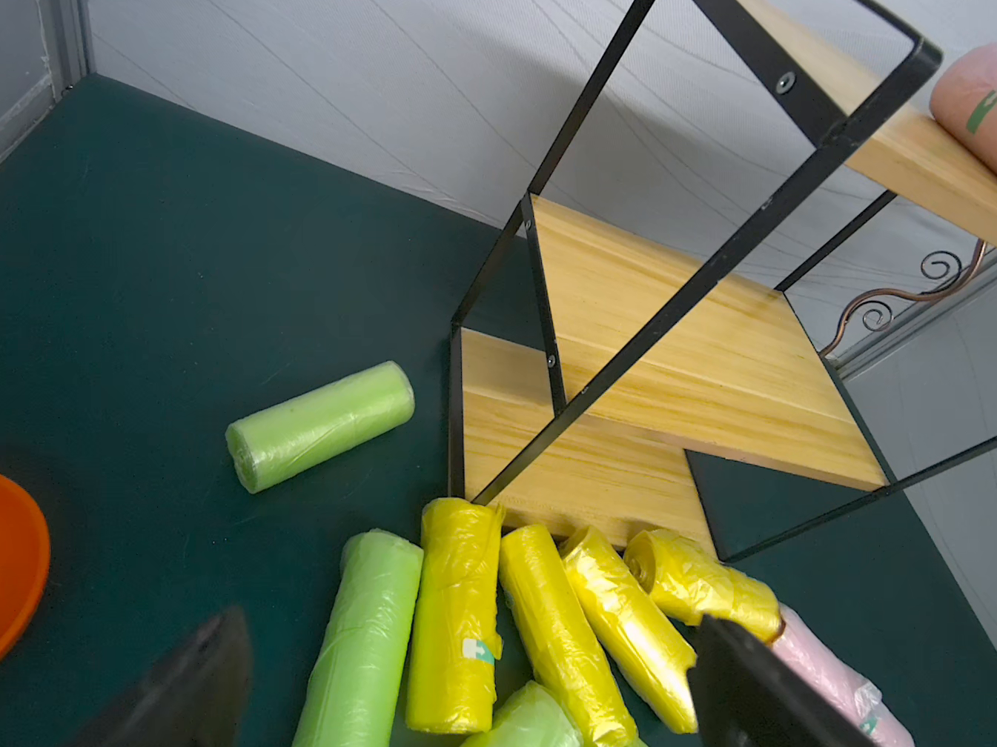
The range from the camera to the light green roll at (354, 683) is 28.2 centimetres.
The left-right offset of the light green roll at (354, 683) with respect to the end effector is 6.7 centimetres left.
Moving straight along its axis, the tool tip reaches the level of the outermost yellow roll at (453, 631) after 14.8 centimetres.
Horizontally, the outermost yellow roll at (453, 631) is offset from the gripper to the left.
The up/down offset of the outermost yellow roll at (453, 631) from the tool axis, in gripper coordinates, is 19.3 centimetres down.
